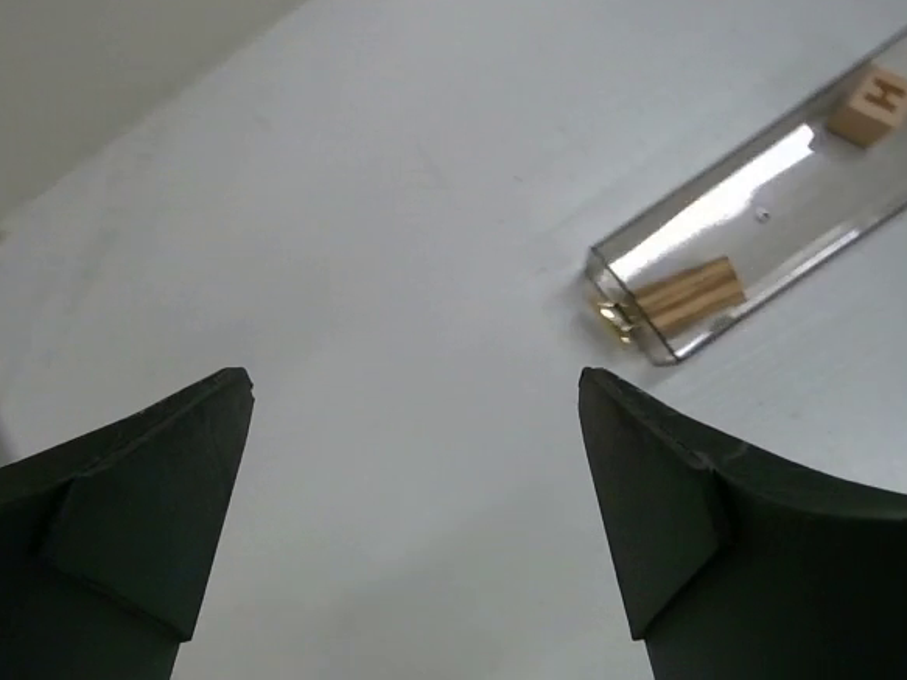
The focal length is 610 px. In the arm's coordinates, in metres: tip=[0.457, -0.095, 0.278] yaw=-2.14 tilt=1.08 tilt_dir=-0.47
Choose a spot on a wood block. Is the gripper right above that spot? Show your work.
Wood block: at (881, 103)
Where the gripper would land: (500, 410)
Offset right in the picture ≈ 0.232 m
Offset up in the picture ≈ 0.173 m
Picture right, in the arm's axes = (cos(yaw), sin(yaw)) = (cos(-2.14), sin(-2.14)) = (-0.539, -0.842)
Picture up, in the arm's axes = (-sin(yaw), cos(yaw)) = (0.842, -0.539)
Move = offset right * picture right + offset up * picture up = 0.232 * (-0.539, -0.842) + 0.173 * (0.842, -0.539) = (0.021, -0.289) m
Target = tip + move = (0.457, -0.095) + (0.021, -0.289) = (0.478, -0.384) m
Distance to move = sqrt(0.021^2 + (-0.289)^2) = 0.290 m
Lined up (within 0.02 m)? 0.290 >= 0.02, so no
